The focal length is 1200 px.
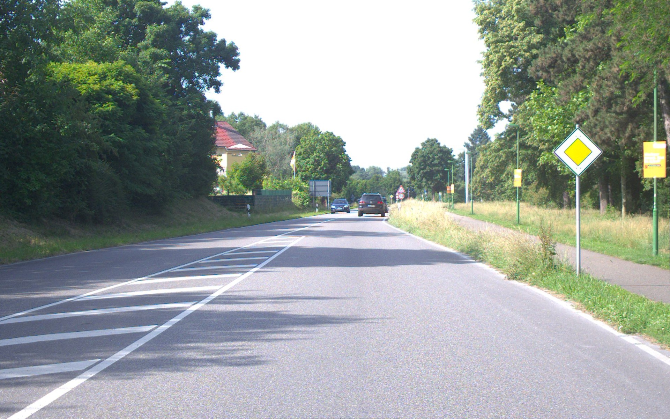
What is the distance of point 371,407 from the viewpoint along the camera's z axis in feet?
28.6

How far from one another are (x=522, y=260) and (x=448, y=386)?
44.4 ft

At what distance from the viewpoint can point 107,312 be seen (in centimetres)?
1558

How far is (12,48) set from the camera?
143 feet

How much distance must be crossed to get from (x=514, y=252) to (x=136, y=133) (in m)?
28.5

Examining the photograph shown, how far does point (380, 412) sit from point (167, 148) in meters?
43.7

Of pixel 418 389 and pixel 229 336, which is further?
pixel 229 336

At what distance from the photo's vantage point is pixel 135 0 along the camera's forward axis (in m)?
65.2

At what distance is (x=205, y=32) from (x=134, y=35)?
4247 millimetres

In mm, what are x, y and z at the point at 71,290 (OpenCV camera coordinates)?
(-4268, 1380, 19539)

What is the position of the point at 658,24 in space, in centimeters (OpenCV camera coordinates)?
(669, -368, 2455)

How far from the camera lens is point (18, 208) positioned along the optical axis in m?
40.2

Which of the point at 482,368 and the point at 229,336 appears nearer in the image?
the point at 482,368

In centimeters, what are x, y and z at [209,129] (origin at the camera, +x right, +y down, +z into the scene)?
(-747, -456, 7220)

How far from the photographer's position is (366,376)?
10.2m

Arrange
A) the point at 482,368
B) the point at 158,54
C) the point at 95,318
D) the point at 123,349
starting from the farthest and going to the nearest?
the point at 158,54 > the point at 95,318 > the point at 123,349 > the point at 482,368

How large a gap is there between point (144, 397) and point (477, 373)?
2.97 metres

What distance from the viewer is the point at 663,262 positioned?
89.0 ft

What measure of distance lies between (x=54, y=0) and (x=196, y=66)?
2194 cm

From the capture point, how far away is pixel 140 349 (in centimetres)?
1188

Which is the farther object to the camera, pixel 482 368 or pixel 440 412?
pixel 482 368

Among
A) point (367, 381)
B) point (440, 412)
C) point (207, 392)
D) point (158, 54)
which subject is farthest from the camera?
point (158, 54)

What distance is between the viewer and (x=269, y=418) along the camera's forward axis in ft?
27.2
